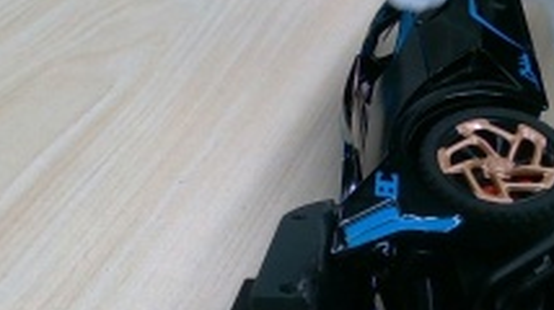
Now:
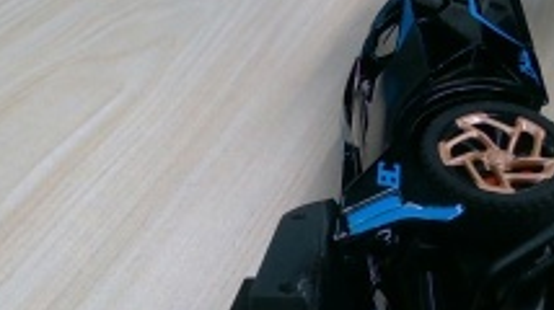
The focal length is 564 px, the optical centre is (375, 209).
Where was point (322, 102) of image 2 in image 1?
[312, 94]
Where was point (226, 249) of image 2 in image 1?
[218, 244]
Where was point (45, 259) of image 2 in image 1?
[40, 257]
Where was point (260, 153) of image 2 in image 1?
[251, 147]
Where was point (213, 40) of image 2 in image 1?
[203, 34]
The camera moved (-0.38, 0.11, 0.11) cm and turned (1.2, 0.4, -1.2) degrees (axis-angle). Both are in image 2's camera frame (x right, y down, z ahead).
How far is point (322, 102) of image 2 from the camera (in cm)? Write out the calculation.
Match in image 1: (312, 94)
Lens distortion: small
Without the rotation = (312, 94) rotated by (-1.2, -0.4, 1.2) degrees = (311, 105)
Shift in x = 311 - 322 = -11 px
Pixels from centre = 311 - 375 = -64 px
Depth = (focal length * move right - pixels from centre * move ahead) / shift = (564 * (-0.38) - (-64) * 0.11) / (-11) = (-214.32 - (-7.04)) / (-11) = -207.28 / (-11) = 18.8 cm
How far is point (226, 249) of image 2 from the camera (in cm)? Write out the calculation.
Match in image 1: (218, 244)
Lens distortion: small
Without the rotation = (218, 244) rotated by (-1.2, -0.4, 1.2) degrees = (213, 253)
Shift in x = 213 - 226 = -13 px
Pixels from centre = 213 - 375 = -162 px
Depth = (focal length * move right - pixels from centre * move ahead) / shift = (564 * (-0.38) - (-162) * 0.11) / (-13) = (-214.32 - (-17.82)) / (-13) = -196.5 / (-13) = 15.1 cm
